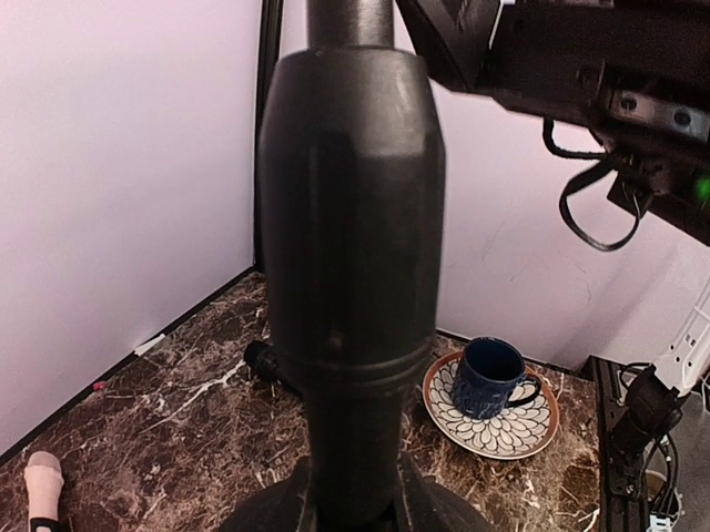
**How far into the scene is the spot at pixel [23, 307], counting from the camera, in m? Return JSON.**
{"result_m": 0.36}

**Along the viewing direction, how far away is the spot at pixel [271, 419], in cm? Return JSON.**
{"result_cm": 47}

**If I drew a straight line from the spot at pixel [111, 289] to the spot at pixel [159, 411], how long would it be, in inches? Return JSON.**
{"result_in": 8}

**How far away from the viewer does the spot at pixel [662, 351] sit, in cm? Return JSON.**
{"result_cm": 56}

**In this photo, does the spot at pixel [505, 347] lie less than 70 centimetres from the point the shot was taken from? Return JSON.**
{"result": true}

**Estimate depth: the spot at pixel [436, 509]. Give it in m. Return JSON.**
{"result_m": 0.06}

